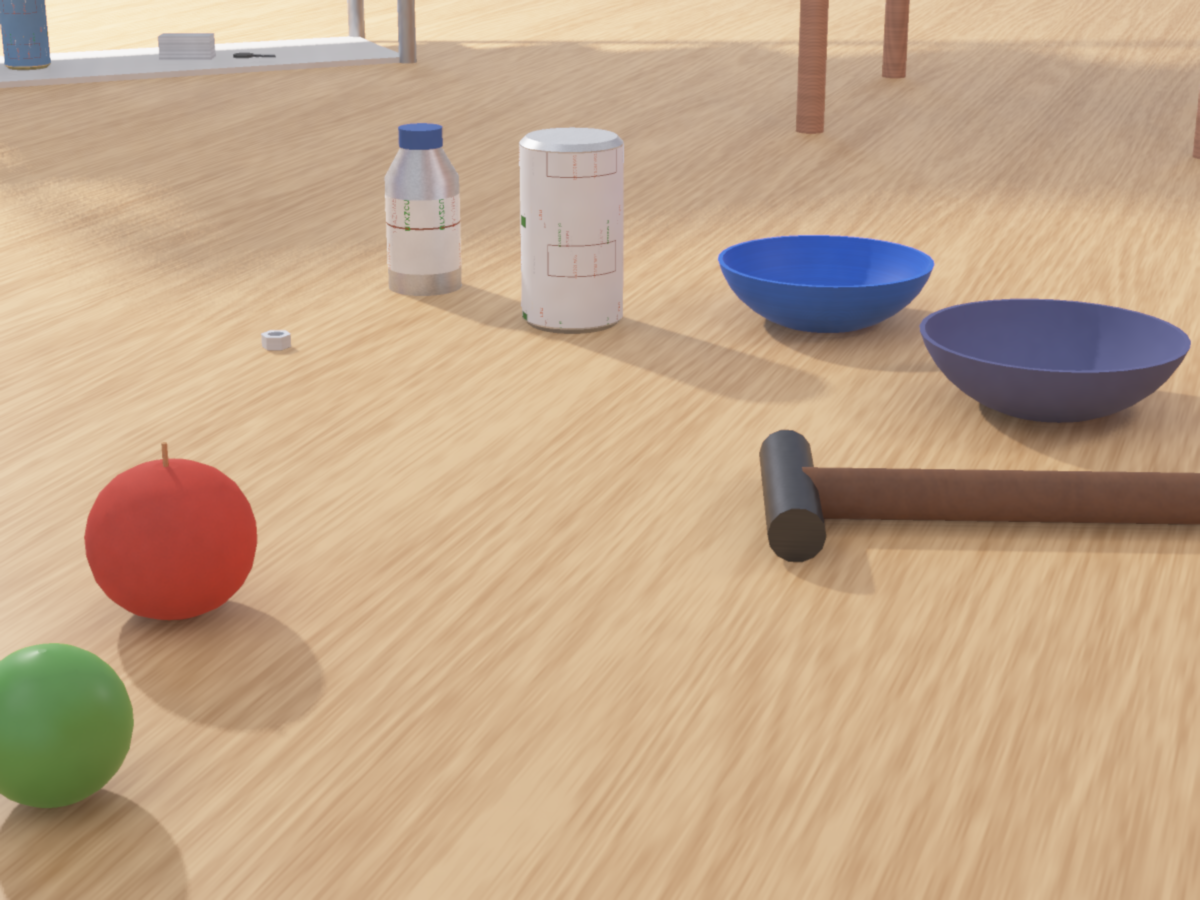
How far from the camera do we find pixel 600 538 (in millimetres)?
909

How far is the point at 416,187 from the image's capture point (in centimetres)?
129.8

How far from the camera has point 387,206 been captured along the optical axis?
131.7 centimetres

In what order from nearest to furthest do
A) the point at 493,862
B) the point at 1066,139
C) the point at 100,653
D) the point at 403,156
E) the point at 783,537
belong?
1. the point at 493,862
2. the point at 100,653
3. the point at 783,537
4. the point at 403,156
5. the point at 1066,139

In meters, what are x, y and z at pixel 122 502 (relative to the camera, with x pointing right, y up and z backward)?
(-0.196, -0.022, -0.793)

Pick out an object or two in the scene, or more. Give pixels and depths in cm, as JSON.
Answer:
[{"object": "hammer", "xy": [953, 496], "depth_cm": 91.4}, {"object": "bowl", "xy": [825, 269], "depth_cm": 131.2}]

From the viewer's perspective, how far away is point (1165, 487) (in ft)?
2.99

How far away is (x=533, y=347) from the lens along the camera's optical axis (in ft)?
3.96

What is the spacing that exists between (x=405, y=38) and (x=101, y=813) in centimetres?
178.2

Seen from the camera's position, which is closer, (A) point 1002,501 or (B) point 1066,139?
(A) point 1002,501

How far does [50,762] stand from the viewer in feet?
2.12

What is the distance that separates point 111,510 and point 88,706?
0.514ft

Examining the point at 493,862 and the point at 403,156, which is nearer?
the point at 493,862

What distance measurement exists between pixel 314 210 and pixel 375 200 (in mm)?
60

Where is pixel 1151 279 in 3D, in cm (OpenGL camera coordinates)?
(39.0, 12.1, -136.5)

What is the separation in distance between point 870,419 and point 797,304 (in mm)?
149

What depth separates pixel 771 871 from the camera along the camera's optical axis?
63.6 centimetres

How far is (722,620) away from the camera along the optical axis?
2.697ft
